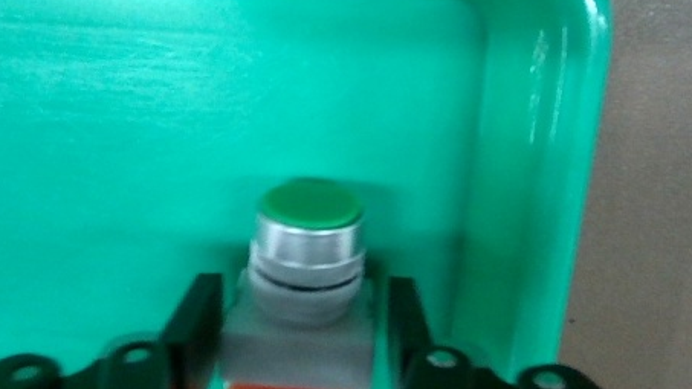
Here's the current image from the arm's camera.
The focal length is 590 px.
[request] How far must I translate sideways so my jaws align with the green tray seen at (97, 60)? Report lengths in centimetres.
[reply] 5.2 to the left
[request] How far apart are the jaw tips and the green button? Report lengths in centimetres. Digits only.
[reply] 4.4
